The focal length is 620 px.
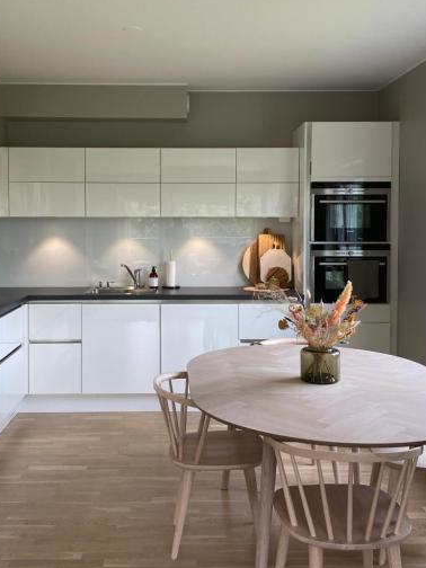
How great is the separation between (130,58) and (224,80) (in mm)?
1012

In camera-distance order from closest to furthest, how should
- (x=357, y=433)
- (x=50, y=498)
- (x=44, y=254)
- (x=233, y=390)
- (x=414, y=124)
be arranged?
(x=357, y=433), (x=233, y=390), (x=50, y=498), (x=414, y=124), (x=44, y=254)

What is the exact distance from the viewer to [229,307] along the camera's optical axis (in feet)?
16.7

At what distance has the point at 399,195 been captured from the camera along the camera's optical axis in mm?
4926

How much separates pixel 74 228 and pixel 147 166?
0.91 meters

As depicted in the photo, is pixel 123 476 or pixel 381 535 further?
pixel 123 476

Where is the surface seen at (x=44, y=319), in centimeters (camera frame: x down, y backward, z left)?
(28, -497, 135)

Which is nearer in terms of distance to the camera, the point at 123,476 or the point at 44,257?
the point at 123,476

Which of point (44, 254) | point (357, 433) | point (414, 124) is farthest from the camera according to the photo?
point (44, 254)

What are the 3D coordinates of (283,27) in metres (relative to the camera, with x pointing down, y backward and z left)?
(-1.53, -3.68, -0.42)

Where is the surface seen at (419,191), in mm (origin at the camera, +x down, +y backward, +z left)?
(-670, -4525, -1479)

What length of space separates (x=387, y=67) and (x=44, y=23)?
256 centimetres

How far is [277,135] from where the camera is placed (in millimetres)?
5541

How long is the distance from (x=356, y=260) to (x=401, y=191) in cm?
64

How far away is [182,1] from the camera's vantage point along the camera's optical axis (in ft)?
10.5

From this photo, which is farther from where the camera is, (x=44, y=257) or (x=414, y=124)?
(x=44, y=257)

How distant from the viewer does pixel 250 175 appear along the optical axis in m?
5.22

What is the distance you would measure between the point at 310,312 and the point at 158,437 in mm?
2126

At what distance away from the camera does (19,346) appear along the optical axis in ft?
15.6

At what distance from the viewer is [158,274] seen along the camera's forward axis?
221 inches

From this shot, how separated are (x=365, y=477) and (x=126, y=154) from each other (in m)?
3.03

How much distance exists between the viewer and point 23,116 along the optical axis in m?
5.11

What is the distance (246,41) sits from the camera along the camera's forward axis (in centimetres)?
394
